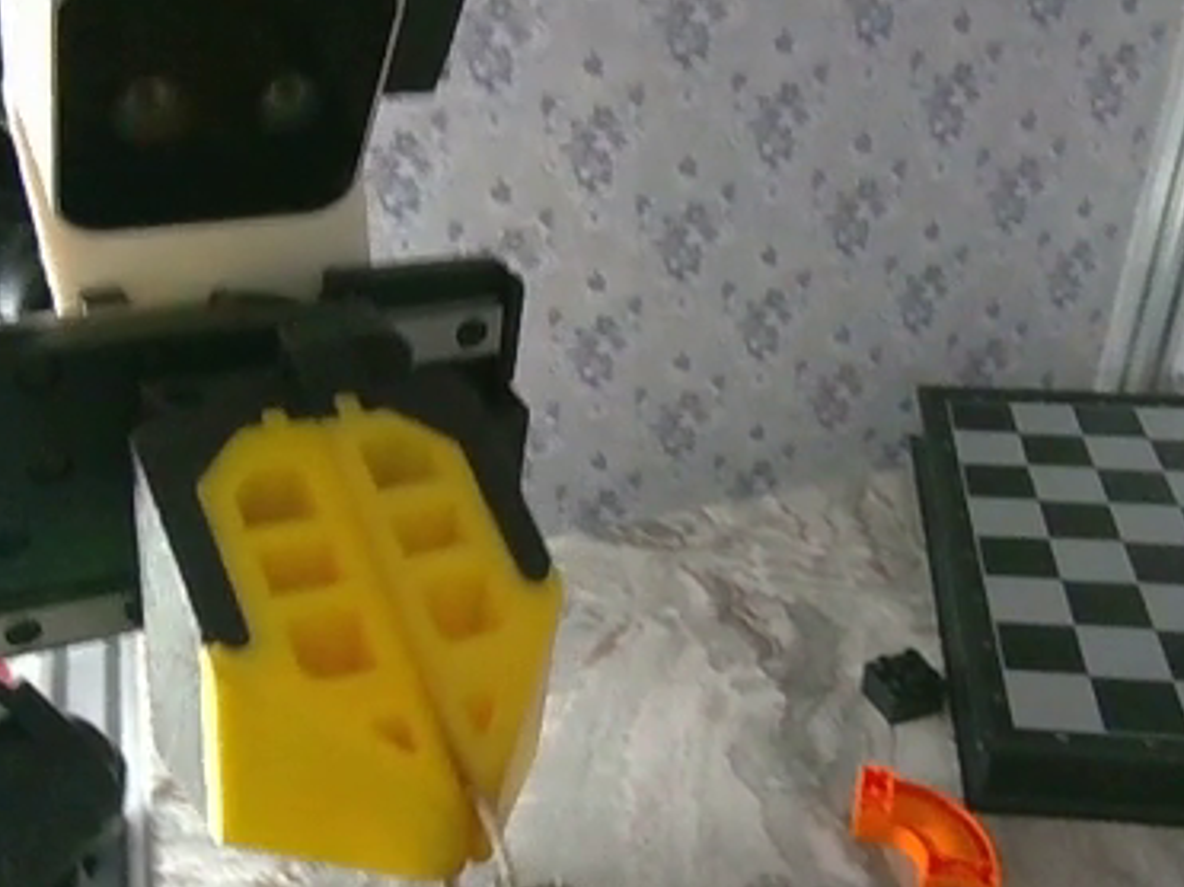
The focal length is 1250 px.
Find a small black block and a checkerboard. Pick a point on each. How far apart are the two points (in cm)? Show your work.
Small black block: at (901, 684), depth: about 65.2 cm
Checkerboard: at (1144, 674), depth: about 61.0 cm
Gap across the image: about 10.8 cm
Depth gap = 65.2 - 61.0 = 4.2 cm
Distance = sqrt(gap across the image^2 + depth gap^2) = sqrt(10.8^2 + 4.2^2) = 11.6 cm
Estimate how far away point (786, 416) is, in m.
0.875
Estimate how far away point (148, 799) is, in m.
0.629
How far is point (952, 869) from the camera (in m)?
0.551
